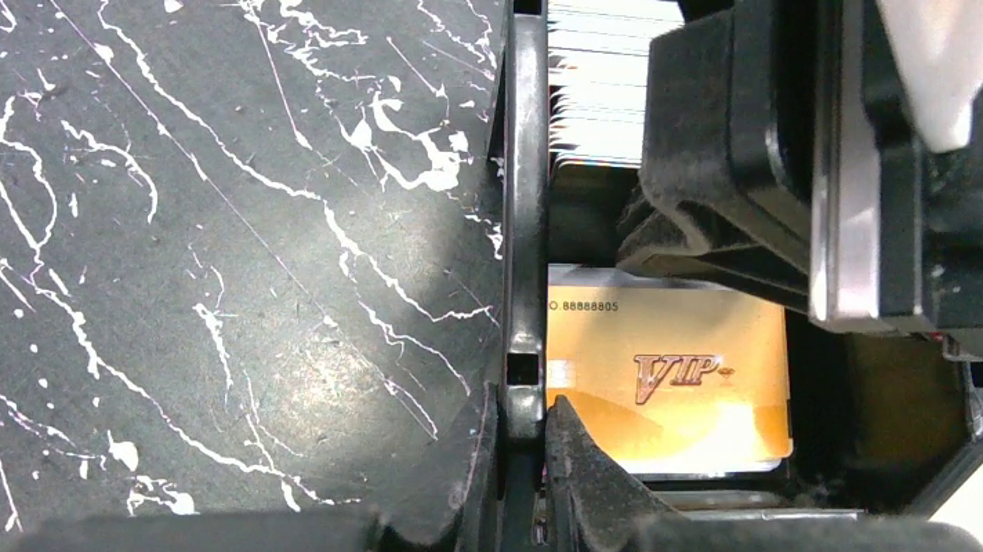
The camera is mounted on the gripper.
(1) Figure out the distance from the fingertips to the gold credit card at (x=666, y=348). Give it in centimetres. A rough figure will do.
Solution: 5 cm away.
